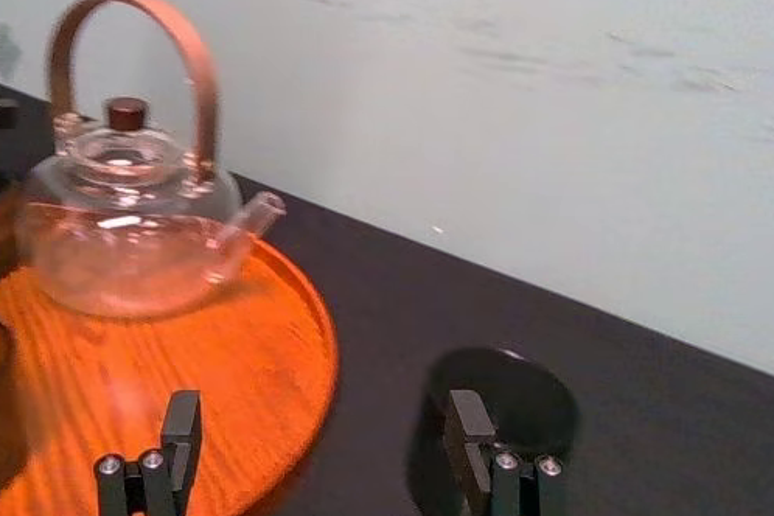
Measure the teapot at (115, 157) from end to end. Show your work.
Physical size ≈ 18.8 cm
Edges: (54, 33), (190, 307)
Size in pixels = sqrt((190 - 54)^2 + (307 - 33)^2) = 306 px
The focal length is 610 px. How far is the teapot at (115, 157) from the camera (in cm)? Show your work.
Depth = focal length * physical size / size in pixels = 610 * 18.8 / 306 = 37.5 cm
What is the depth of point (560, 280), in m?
0.469
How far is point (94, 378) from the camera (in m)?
0.328
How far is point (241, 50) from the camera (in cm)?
57.9
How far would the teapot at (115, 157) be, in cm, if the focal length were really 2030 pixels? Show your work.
Depth = focal length * physical size / size in pixels = 2030 * 18.8 / 306 = 124.7 cm
